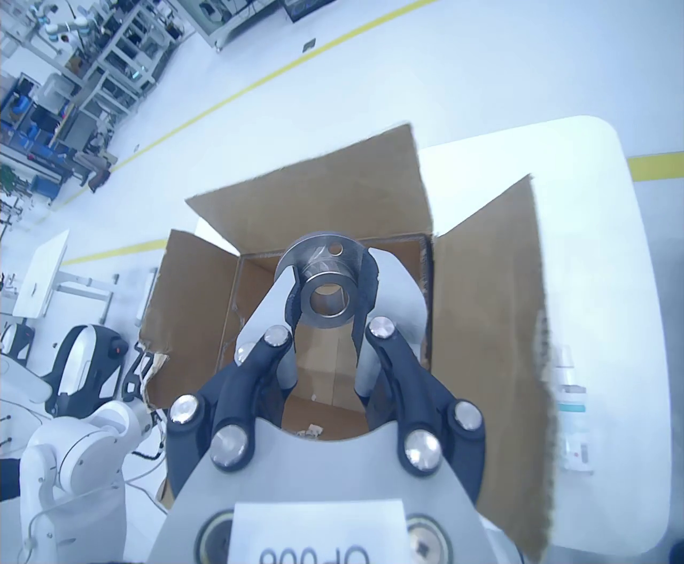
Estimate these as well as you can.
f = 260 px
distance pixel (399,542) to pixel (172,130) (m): 3.67
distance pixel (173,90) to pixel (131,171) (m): 1.23
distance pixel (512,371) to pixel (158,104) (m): 4.66
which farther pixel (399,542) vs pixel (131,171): pixel (131,171)
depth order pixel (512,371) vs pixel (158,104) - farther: pixel (158,104)
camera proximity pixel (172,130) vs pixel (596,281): pixel (596,281)
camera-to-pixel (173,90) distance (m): 3.23
